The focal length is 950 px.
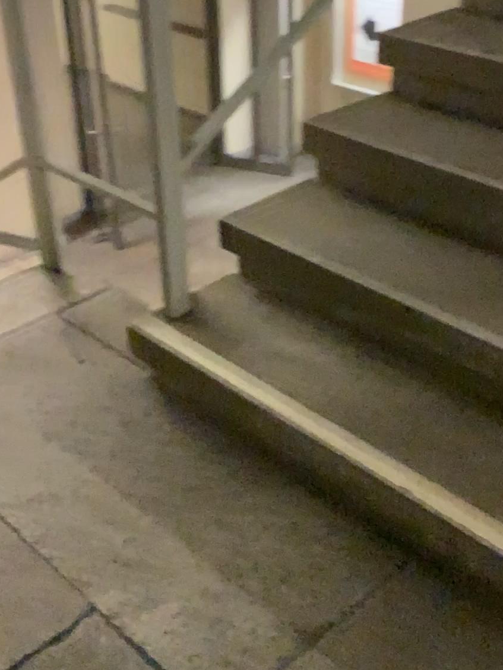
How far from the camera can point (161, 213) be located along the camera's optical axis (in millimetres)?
2033

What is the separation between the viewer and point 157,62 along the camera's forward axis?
184 cm

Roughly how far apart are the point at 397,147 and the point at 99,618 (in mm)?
1193

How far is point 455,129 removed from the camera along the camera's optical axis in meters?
2.27

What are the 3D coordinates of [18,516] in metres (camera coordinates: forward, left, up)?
(1.88, 0.45, -0.35)

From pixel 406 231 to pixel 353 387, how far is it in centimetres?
45

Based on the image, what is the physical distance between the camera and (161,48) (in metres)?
1.83

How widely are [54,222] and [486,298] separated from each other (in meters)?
1.20

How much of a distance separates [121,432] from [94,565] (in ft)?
1.23

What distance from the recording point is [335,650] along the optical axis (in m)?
1.59

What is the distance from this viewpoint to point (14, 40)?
2.35 m

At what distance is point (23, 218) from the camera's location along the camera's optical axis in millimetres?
3103

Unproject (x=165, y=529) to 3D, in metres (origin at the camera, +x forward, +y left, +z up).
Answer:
(1.84, 0.16, -0.37)

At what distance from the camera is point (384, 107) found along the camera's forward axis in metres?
2.43

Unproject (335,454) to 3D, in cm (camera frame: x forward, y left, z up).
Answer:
(178, -16, -22)

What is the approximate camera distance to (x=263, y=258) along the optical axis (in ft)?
7.15
